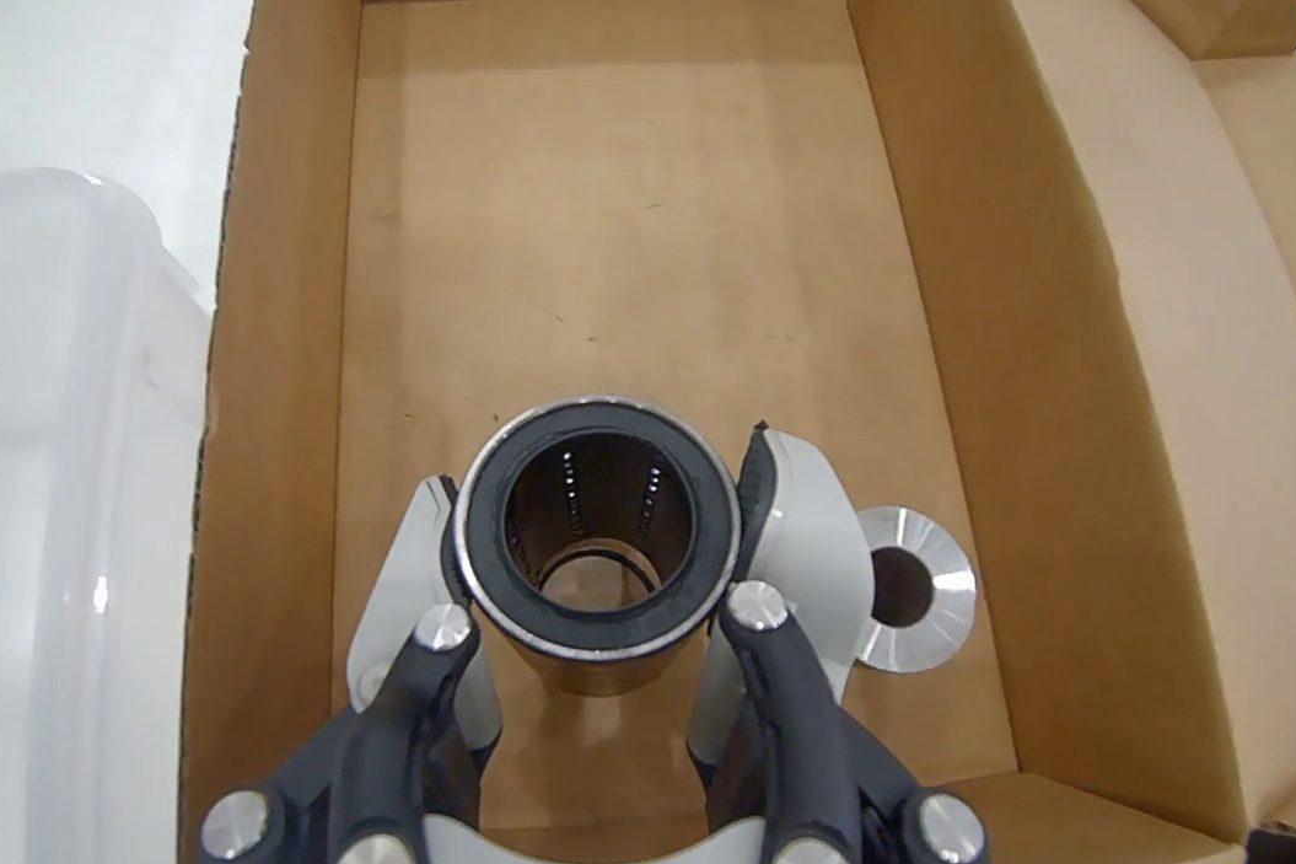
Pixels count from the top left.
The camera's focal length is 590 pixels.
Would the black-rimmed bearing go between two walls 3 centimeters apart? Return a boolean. false
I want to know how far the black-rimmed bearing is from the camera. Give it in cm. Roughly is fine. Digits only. 10
